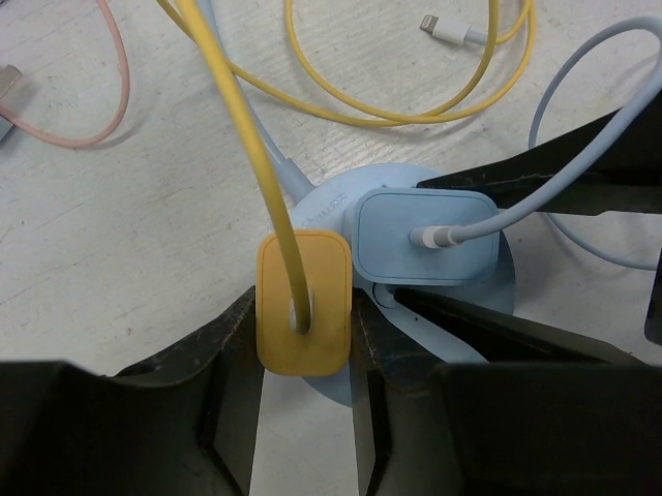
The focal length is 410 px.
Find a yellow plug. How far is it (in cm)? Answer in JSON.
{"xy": [318, 351], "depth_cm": 11.7}
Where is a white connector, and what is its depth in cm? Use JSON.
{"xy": [449, 30], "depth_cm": 17.9}
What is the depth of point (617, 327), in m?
0.191
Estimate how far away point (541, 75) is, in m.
0.184
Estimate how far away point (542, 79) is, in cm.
18.4
